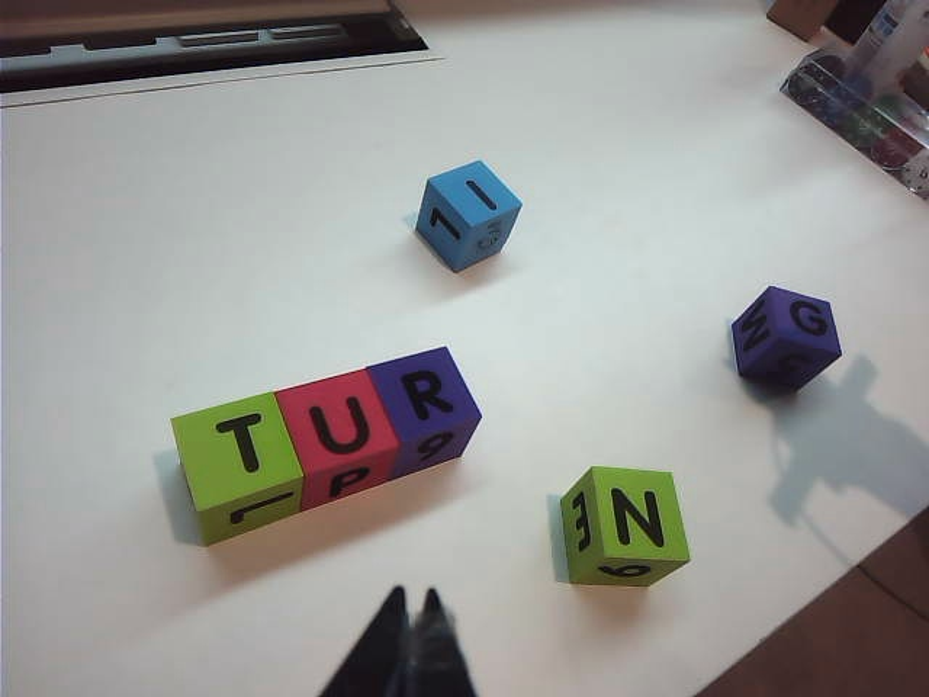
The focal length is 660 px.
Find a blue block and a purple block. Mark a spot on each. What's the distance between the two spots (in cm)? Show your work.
Blue block: at (469, 211), depth ≈ 46.1 cm
Purple block: at (786, 337), depth ≈ 46.9 cm
Gap in the image plane ≈ 24.1 cm
Depth gap = 46.9 − 46.1 = 0.8 cm
Straight-line distance = √(gap in the image plane² + depth gap²) = √(24.1² + 0.8²) = 24.1 cm
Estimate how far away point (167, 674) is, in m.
0.309
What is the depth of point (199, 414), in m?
0.329
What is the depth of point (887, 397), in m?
0.534
